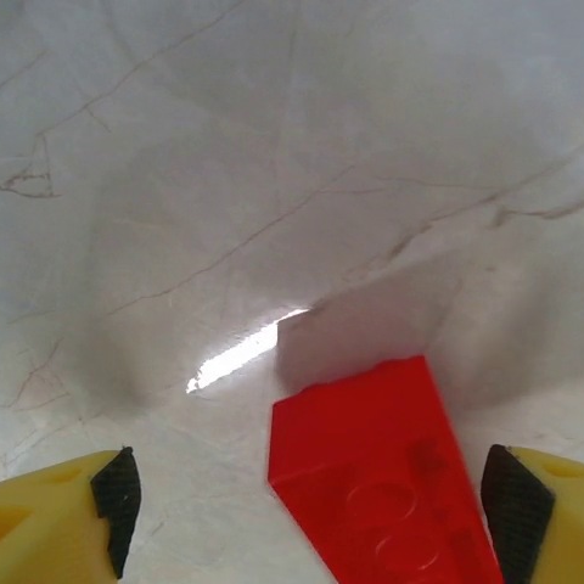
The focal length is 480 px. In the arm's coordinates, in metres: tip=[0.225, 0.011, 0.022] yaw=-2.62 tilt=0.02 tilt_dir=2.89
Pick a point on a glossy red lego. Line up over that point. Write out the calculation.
Glossy red lego: pixel (387, 487)
Where the gripper would land: (309, 473)
Offset right in the picture: about 0.013 m
Offset up in the picture: about 0.007 m (as if seen from straight overhead; perspective puts the point's pixel below the landing spot)
Picture right, in the arm's axes = (cos(yaw), sin(yaw)) = (cos(-2.62), sin(-2.62)) = (-0.867, -0.498)
Picture up, in the arm's axes = (-sin(yaw), cos(yaw)) = (0.498, -0.867)
Move = offset right * picture right + offset up * picture up = 0.013 * (-0.867, -0.498) + 0.007 * (0.498, -0.867) = (-0.008, -0.013) m
New position = tip + move = (0.225, 0.011) + (-0.008, -0.013) = (0.217, -0.002) m
Distance to move = sqrt((-0.008)^2 + (-0.013)^2) = 0.015 m
Already lined up (within 0.02 m)? 0.015 < 0.02, so yes
